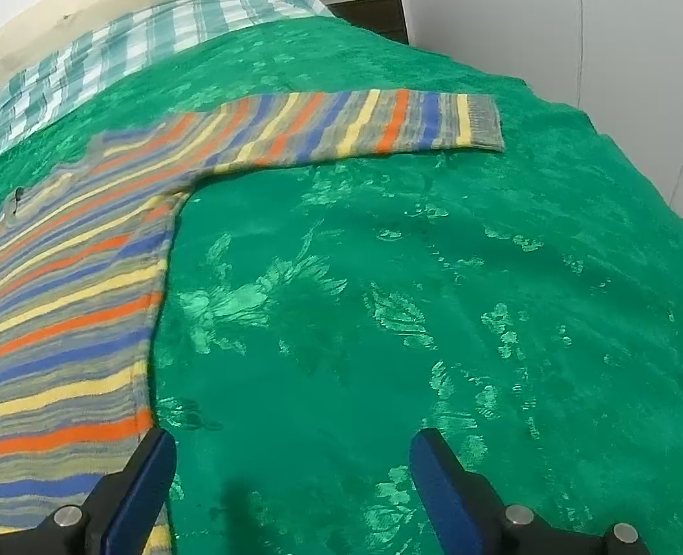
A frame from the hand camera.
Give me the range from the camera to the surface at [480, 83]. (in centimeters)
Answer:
~34.3cm.
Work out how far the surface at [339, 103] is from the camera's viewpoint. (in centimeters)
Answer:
~33.0cm.
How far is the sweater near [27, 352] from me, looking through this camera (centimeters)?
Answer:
~19.1cm.
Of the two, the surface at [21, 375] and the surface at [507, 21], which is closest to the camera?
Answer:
The surface at [21, 375].
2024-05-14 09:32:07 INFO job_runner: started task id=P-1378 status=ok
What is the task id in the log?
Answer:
It's P-1378.
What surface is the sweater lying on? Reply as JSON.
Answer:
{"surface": "green fabric cover"}
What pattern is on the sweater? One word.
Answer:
Striped
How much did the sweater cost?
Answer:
The photo doesn't show what the sweater cost, so I can't tell.
